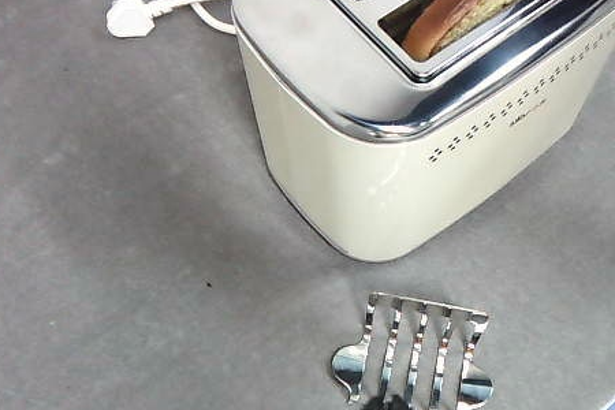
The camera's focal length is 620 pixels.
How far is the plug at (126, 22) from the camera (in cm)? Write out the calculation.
Real size ≈ 3.8 cm
Opposite edges: (116, 35), (144, 2)
Apparent size = sqrt((144 - 116)^2 + (35 - 2)^2) = 43 px
Depth = focal length * real size / apparent size = 620 * 3.8 / 43 = 54.8 cm
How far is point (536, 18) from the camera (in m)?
0.34
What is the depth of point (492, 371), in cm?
45.7
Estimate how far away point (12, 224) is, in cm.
47.8
